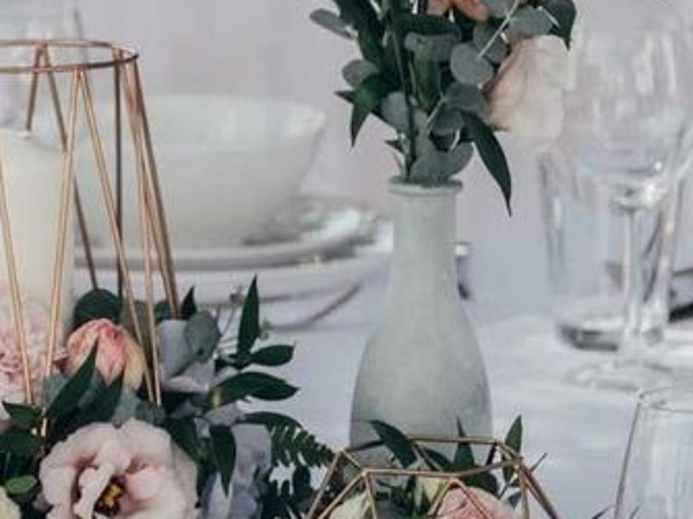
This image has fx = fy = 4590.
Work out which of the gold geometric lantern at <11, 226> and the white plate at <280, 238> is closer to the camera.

Looks like the gold geometric lantern.

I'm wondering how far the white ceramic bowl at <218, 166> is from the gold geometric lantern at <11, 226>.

My estimate is 0.53 m.

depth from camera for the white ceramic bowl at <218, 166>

The white ceramic bowl at <218, 166> sits about 2.78 m away.

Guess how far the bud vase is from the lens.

Looks like 2.26 m.

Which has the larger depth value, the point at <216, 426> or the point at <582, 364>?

Probably the point at <582, 364>.

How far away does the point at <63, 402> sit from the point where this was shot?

Depth: 2.18 m.

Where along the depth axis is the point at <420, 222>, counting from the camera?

2.26 m.

